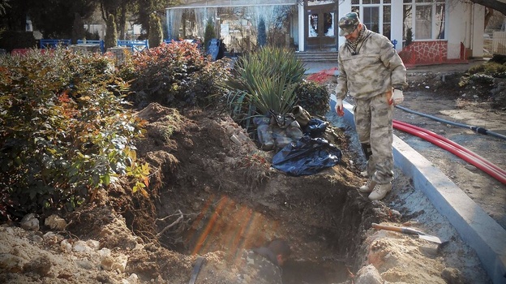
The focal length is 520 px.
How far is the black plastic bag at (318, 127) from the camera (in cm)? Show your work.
Edge pixels: (306, 124), (325, 131)
Physical size ≈ 26.5 cm
Size in pixels = √((325 − 306)² + (131 − 124)²) = 20 px
Depth = focal length × physical size / size in pixels = 520 × 26.5 / 20 = 689.0 cm
